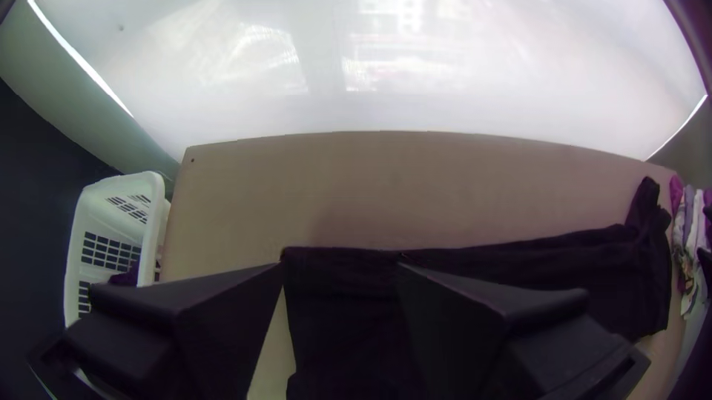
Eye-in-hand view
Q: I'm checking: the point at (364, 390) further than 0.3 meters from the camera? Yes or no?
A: No.
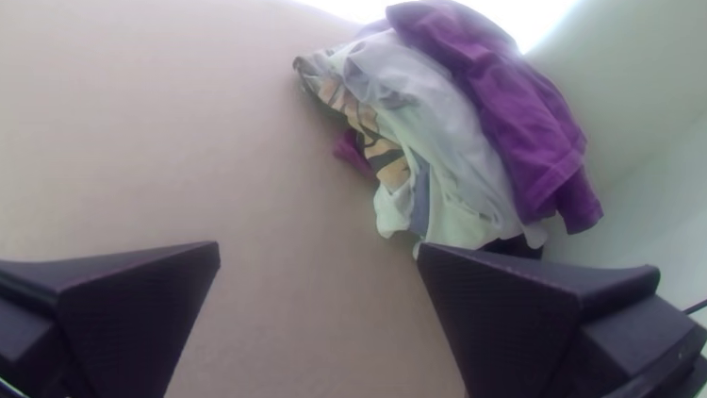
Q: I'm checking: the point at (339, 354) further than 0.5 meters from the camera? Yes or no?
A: No.
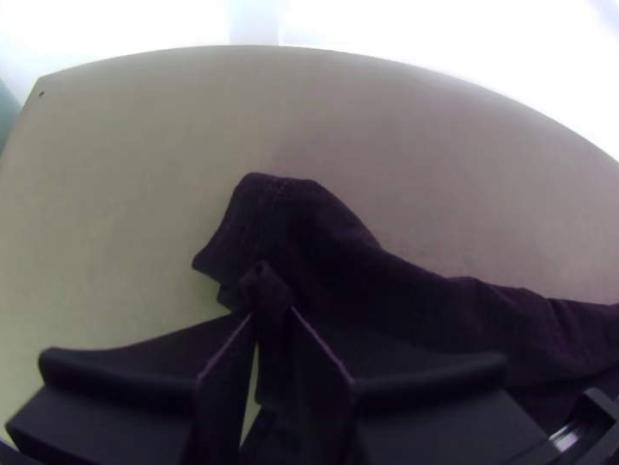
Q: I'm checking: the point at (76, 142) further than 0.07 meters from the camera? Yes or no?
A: Yes.
